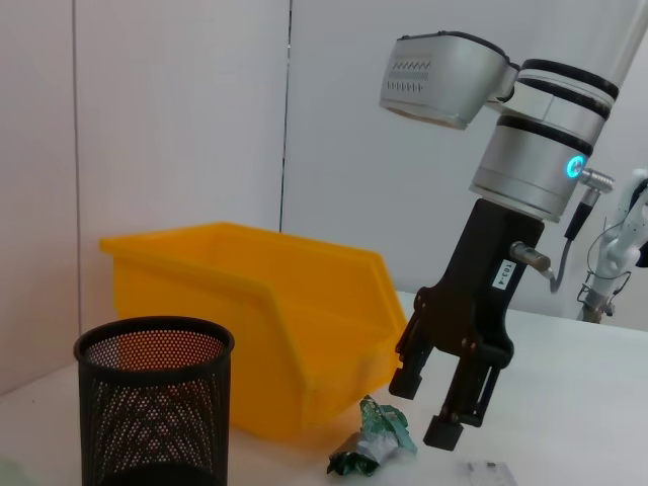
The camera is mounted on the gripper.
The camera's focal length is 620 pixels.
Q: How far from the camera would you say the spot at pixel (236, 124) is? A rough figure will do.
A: 0.74 metres
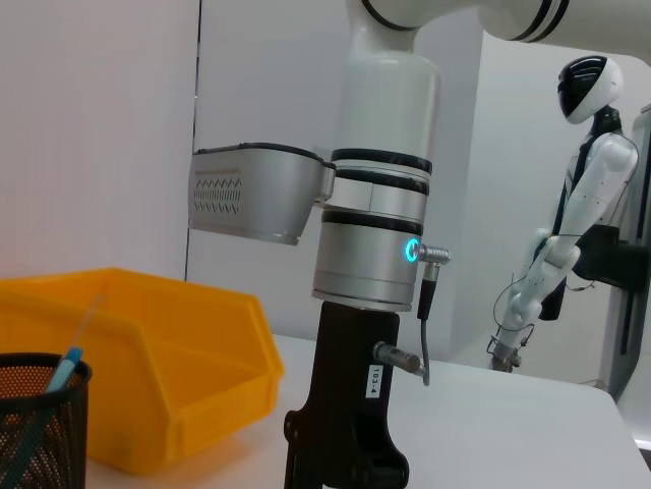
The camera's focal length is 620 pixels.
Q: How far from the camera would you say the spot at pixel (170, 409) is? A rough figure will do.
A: 0.42 metres
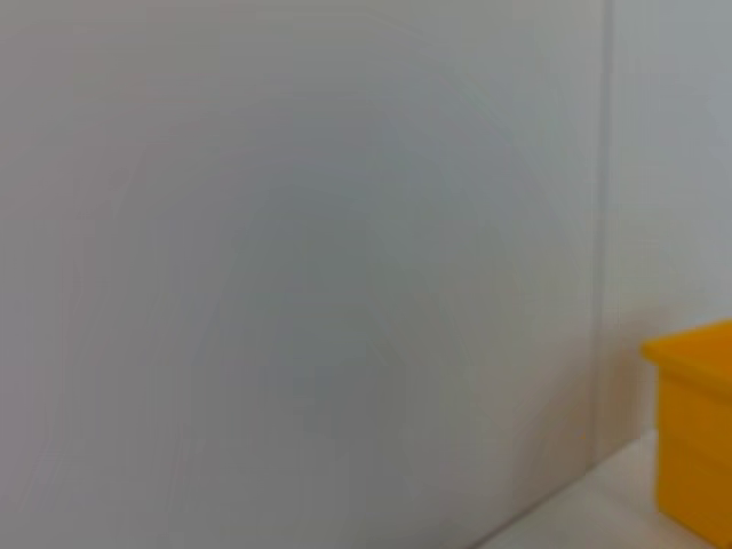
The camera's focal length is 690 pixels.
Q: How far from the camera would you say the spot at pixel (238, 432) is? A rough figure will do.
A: 0.30 metres
